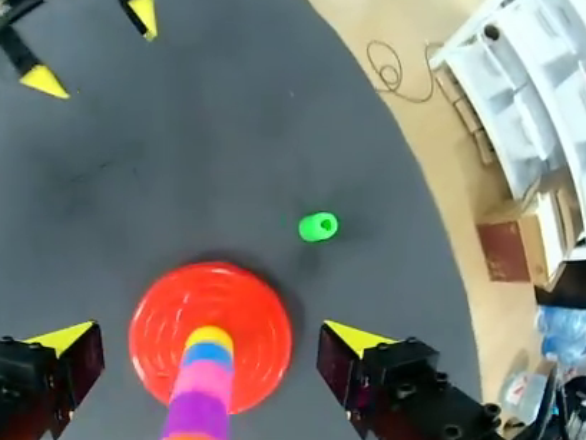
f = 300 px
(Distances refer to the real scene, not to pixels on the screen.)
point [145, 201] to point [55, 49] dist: 29.2 centimetres
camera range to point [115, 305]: 28.0 centimetres
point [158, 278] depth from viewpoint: 29.3 centimetres
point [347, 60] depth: 36.9 centimetres
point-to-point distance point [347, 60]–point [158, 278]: 36.3 centimetres
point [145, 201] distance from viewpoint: 29.9 centimetres
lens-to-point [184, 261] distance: 30.1 centimetres
